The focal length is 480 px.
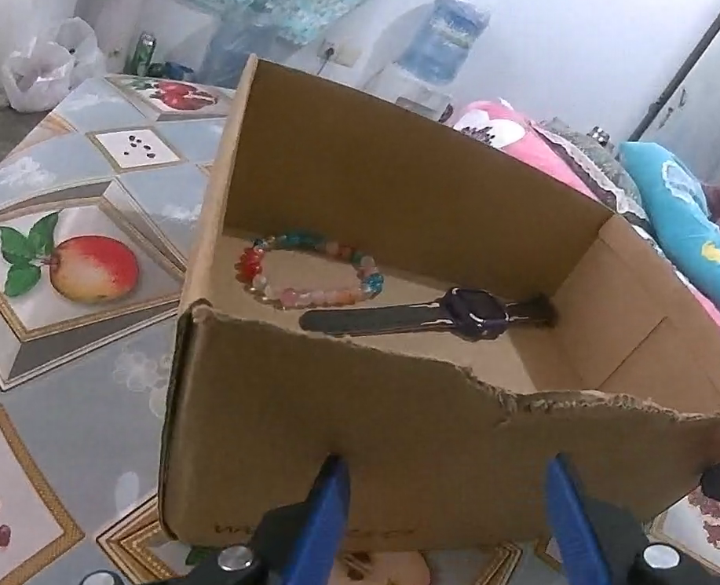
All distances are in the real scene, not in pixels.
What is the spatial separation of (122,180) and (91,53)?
1507 millimetres

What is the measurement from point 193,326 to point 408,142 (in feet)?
0.747

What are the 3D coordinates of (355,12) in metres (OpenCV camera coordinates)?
(-0.071, -1.188, 1.805)

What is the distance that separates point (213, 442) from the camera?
0.110 meters

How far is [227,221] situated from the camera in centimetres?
30.1

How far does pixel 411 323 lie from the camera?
0.985ft

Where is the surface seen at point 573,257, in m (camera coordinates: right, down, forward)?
(0.171, -0.032, 0.363)

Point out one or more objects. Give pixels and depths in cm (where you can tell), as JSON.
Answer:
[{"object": "open cardboard box", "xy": [369, 429], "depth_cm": 11.4}, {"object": "tablecloth", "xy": [16, 517]}, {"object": "multicoloured bead bracelet", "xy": [310, 272]}, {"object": "dark purple watch", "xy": [440, 316], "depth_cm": 31.7}]

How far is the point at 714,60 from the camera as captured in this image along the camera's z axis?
1.957 m

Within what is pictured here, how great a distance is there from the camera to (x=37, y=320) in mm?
189

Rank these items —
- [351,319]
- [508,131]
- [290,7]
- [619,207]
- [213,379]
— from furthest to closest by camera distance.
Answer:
[290,7] > [508,131] > [619,207] > [351,319] > [213,379]

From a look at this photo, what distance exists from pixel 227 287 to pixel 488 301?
0.607ft

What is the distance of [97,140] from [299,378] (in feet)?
1.062

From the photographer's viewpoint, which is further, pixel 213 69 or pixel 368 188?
pixel 213 69

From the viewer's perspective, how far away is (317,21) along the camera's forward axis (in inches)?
70.70

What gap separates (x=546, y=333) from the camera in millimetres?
369

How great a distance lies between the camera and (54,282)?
0.688 feet

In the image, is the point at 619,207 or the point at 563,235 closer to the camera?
the point at 563,235
